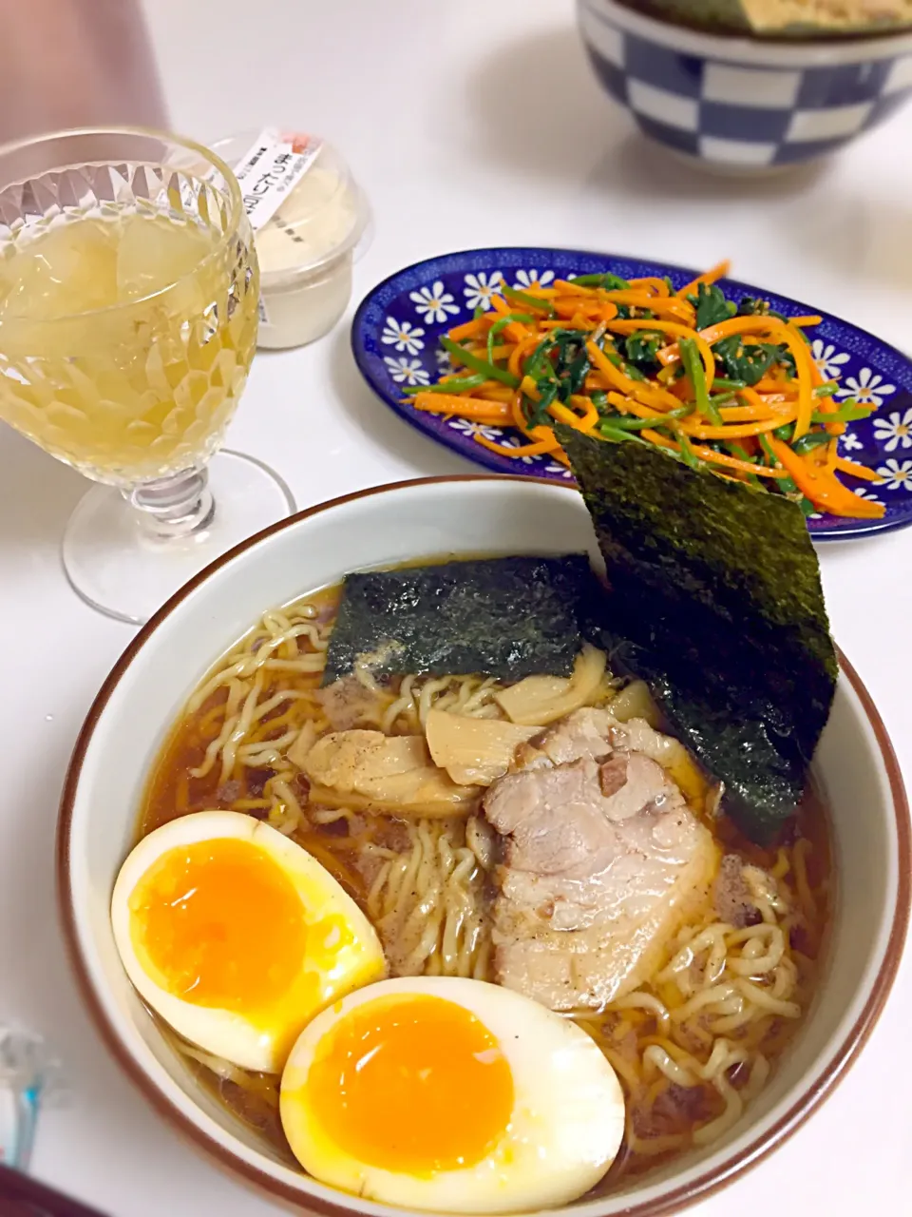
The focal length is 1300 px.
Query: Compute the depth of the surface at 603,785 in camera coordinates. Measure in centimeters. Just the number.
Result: 29.2
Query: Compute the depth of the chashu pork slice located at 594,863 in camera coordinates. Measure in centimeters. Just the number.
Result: 28.6
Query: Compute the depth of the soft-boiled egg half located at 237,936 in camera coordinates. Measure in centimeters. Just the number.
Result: 26.8
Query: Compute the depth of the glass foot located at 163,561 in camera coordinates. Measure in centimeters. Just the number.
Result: 34.7
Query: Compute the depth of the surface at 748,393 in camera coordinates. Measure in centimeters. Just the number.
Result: 37.3
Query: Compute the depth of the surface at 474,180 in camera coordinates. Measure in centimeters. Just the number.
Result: 46.4
